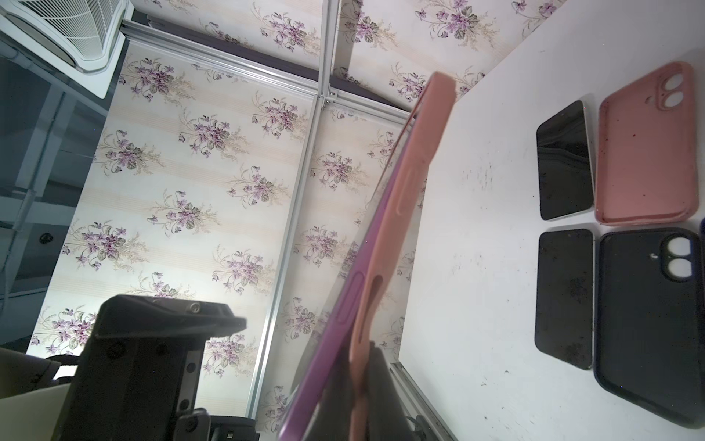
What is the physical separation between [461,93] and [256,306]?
0.815 m

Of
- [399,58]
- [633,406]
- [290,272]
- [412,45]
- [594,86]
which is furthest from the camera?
[290,272]

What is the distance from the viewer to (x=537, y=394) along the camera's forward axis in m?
0.318

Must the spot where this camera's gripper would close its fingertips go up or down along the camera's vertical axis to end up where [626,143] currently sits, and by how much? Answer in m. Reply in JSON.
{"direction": "up", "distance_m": 0.130}

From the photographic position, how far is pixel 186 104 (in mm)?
726

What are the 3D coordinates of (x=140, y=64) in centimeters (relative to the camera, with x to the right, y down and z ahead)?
(-61.6, -41.4, 70.9)

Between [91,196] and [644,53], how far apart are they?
111.1 cm

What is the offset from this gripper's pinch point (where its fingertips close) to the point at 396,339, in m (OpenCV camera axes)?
(0.131, 0.306, 0.692)

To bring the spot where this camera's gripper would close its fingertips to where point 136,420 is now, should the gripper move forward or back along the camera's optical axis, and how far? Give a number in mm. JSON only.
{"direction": "forward", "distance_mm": 42}

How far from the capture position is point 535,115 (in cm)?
41.5

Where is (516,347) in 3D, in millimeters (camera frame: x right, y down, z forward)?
(235, 175, 361)

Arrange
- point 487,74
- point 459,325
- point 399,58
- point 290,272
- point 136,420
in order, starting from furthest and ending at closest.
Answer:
1. point 290,272
2. point 399,58
3. point 487,74
4. point 459,325
5. point 136,420

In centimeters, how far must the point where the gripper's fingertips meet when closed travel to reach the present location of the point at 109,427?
14.0

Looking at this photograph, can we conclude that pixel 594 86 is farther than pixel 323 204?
No

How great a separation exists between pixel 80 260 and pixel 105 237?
7.4cm

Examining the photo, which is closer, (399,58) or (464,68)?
(464,68)

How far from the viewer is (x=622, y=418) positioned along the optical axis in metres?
0.236

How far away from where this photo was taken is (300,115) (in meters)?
0.794

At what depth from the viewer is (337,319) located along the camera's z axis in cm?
9.2

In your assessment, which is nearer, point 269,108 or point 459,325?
point 459,325

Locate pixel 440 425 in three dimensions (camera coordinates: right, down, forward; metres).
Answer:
(0.172, 0.386, 0.498)

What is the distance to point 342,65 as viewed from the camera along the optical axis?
766 millimetres

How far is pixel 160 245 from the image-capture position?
0.688 m

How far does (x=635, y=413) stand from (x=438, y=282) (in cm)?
37.7

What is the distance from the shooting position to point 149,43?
0.709 meters

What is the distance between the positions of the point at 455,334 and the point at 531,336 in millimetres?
177
